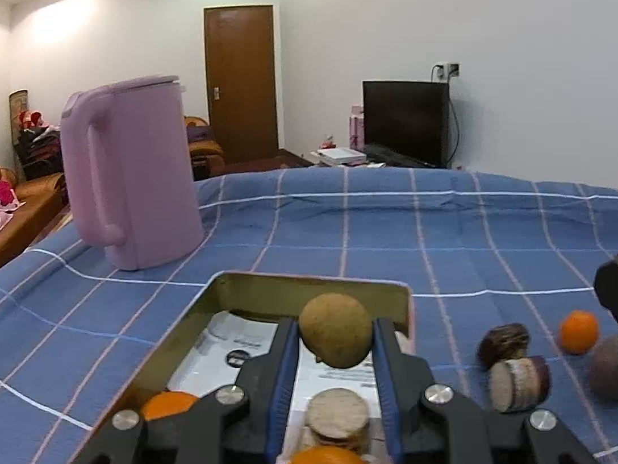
Prompt: Which of the two, the kiwi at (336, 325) or the tall pink jug, is wider in reality?
Response: tall pink jug

Prompt: Getting the kiwi to the tall pink jug means moving it which way on screen, right or left?
Response: left

Prompt: In camera depth, does carrying the kiwi to the tall pink jug take it farther from the lens or closer to the lens?
Response: farther

Prompt: Against the kiwi, is the tall pink jug down or up in the picture?
Response: up

